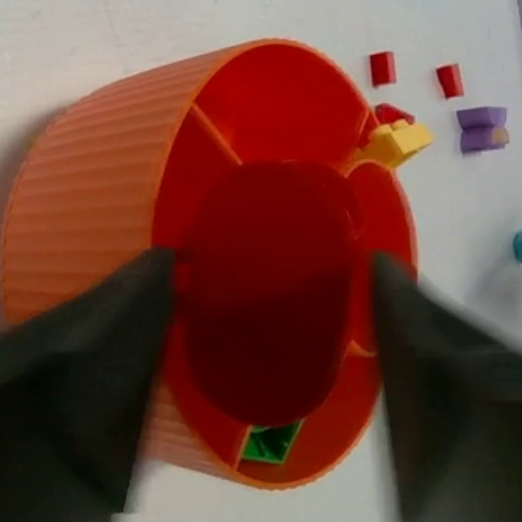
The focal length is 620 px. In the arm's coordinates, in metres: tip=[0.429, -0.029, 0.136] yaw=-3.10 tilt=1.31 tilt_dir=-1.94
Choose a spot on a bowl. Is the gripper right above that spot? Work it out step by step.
Bowl: at (88, 203)
Going straight down, the gripper lands at: (264, 261)
Error right in the image ~ -0.016 m
Error up in the image ~ 0.017 m
Image right, in the arm's axes = (cos(yaw), sin(yaw)) = (cos(-3.10), sin(-3.10)) = (-0.999, -0.042)
Image up, in the arm's axes = (-sin(yaw), cos(yaw)) = (0.042, -0.999)
Move = error right * image right + error up * image up = -0.016 * (-0.999, -0.042) + 0.017 * (0.042, -0.999) = (0.017, -0.016) m
New position = tip + move = (0.429, -0.029) + (0.017, -0.016) = (0.446, -0.045) m
Distance to move = sqrt(0.017**2 + (-0.016)**2) = 0.023 m
Lined up (within 0.02 m)? 0.023 >= 0.02, so no
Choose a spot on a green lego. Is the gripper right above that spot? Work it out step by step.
Green lego: at (269, 444)
Going straight down, the gripper lands at: (264, 261)
Error right in the image ~ 0.057 m
Error up in the image ~ -0.055 m
Image right, in the arm's axes = (cos(yaw), sin(yaw)) = (cos(-3.10), sin(-3.10)) = (-0.999, -0.042)
Image up, in the arm's axes = (-sin(yaw), cos(yaw)) = (0.042, -0.999)
Move = error right * image right + error up * image up = 0.057 * (-0.999, -0.042) + (-0.055) * (0.042, -0.999) = (-0.059, 0.053) m
New position = tip + move = (0.429, -0.029) + (-0.059, 0.053) = (0.370, 0.024) m
Distance to move = sqrt((-0.059)**2 + 0.053**2) = 0.079 m
Lined up (within 0.02 m)? 0.079 >= 0.02, so no
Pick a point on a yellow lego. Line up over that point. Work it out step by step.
Yellow lego: at (396, 139)
Going straight down, the gripper lands at: (264, 261)
Error right in the image ~ 0.082 m
Error up in the image ~ 0.051 m
Image right, in the arm's axes = (cos(yaw), sin(yaw)) = (cos(-3.10), sin(-3.10)) = (-0.999, -0.042)
Image up, in the arm's axes = (-sin(yaw), cos(yaw)) = (0.042, -0.999)
Move = error right * image right + error up * image up = 0.082 * (-0.999, -0.042) + 0.051 * (0.042, -0.999) = (-0.080, -0.054) m
New position = tip + move = (0.429, -0.029) + (-0.080, -0.054) = (0.349, -0.083) m
Distance to move = sqrt((-0.080)**2 + (-0.054)**2) = 0.097 m
Lined up already (within 0.02 m)? 0.097 >= 0.02, so no
